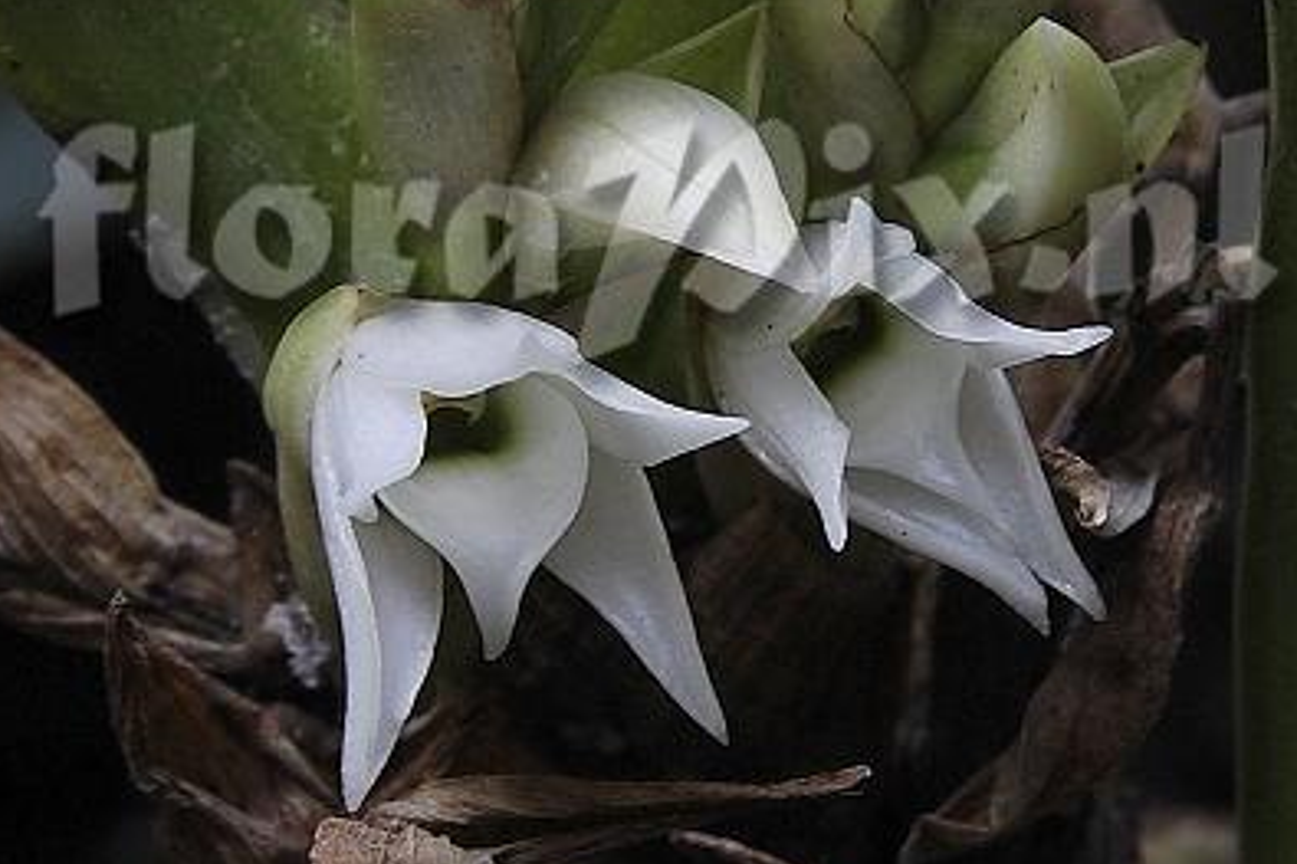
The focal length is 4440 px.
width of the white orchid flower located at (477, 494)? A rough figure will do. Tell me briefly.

Looks like 29 mm.

